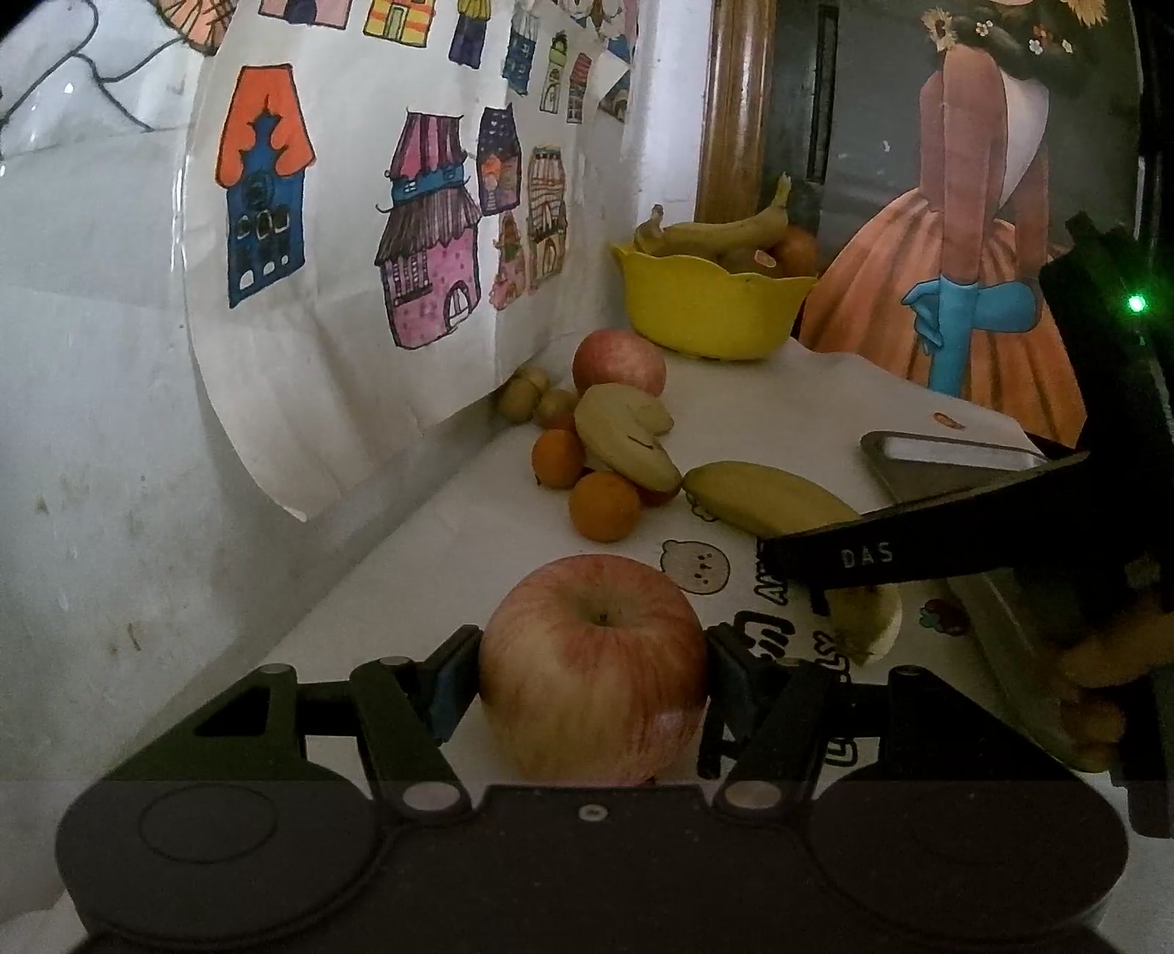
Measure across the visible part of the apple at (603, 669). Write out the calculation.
True span ≈ 5.4 cm
Endpoints: (480, 669), (705, 669)
Span in pixels = 705 - 480 = 225 px
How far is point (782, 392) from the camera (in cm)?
45.9
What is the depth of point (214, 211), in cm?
11.6
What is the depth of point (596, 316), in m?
0.506
